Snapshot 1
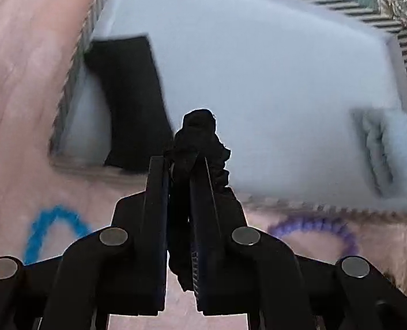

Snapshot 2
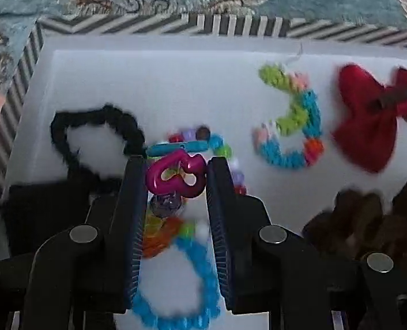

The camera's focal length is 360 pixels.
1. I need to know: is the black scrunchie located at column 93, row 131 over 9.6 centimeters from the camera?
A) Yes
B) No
A)
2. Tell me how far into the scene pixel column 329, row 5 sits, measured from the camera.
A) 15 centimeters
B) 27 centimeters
B)
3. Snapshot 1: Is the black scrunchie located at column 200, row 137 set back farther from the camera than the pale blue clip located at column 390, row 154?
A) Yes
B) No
B)
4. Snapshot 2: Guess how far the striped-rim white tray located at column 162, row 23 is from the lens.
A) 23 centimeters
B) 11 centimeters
A)
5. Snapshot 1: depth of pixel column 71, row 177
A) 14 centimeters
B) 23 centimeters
B)
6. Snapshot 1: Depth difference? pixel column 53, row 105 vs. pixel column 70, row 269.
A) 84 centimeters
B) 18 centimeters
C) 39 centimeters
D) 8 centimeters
B)
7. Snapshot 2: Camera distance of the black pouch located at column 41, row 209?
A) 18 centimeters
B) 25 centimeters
A)
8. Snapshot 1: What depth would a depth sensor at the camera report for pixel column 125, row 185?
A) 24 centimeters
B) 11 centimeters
A)
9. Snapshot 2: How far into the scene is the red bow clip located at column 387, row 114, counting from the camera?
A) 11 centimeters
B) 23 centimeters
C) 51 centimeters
B)
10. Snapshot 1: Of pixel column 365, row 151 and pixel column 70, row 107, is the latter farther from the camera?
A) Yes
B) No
B)
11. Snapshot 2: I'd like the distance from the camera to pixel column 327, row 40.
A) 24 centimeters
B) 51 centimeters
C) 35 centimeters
A)
